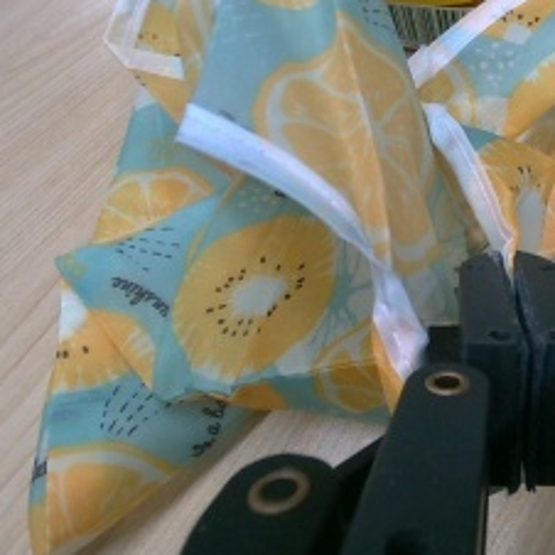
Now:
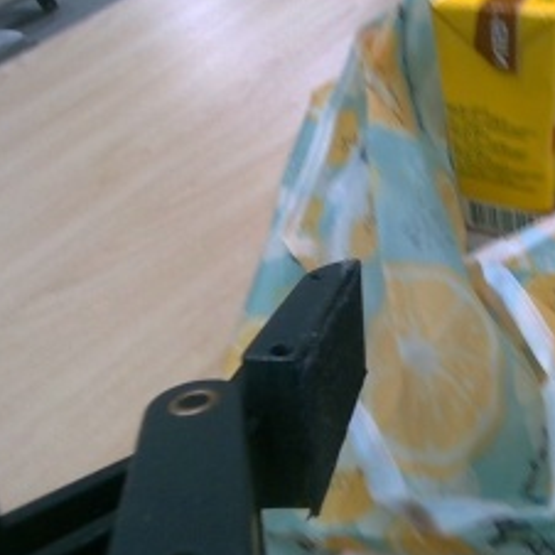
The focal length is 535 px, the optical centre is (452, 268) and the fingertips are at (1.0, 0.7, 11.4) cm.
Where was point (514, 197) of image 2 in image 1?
out of view
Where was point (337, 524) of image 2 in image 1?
[249, 369]
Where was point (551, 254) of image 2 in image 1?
[486, 56]
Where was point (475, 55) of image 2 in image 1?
out of view
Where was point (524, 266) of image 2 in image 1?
[458, 82]
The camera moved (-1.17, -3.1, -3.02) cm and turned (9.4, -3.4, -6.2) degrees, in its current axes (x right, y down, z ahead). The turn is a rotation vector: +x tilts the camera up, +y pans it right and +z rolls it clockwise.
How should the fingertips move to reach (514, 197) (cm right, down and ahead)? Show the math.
Match in image 1: out of view, so can't triangulate
Estimated depth ≈ 21.0 cm
Right of the camera = (x − centre x) × depth ÷ focal length = (514 − 452) × 21.0 ÷ 535 = 2.4 cm
Down from the camera = (y − centre y) × depth ÷ focal length = (197 − 268) × 21.0 ÷ 535 = -2.8 cm
Offset = (right, down, depth) − fingertips = (2.4, -2.8, 21.0) − (1.0, 0.7, 11.4) = (1.4, -3.5, 9.6) cm
Between the fingers? no
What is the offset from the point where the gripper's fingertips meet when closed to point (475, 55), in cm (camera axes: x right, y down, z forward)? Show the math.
Match in image 1: out of view, so can't triangulate
Estimated depth ≈ 16.7 cm
Right of the camera = (x − centre x) × depth ÷ focal length = (475 − 452) × 16.7 ÷ 535 = 0.7 cm
Down from the camera = (y − centre y) × depth ÷ focal length = (55 − 268) × 16.7 ÷ 535 = -6.6 cm
Offset = (right, down, depth) − fingertips = (0.7, -6.6, 16.7) − (1.0, 0.7, 11.4) = (-0.3, -7.3, 5.3) cm
Between the fingers? no
